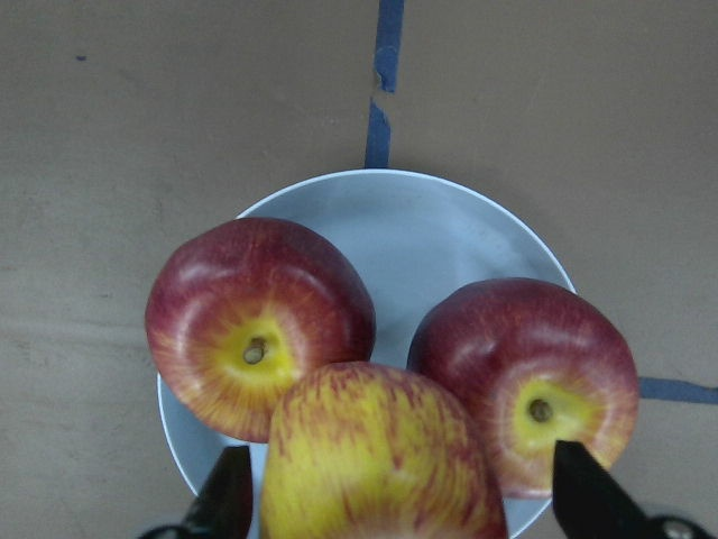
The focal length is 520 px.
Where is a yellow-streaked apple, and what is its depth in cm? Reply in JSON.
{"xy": [381, 459], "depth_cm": 11.4}
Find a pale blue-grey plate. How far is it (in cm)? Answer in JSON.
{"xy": [427, 226], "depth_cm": 21.7}
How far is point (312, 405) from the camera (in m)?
0.127
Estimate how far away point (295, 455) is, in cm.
12.1
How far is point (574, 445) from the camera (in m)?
0.140
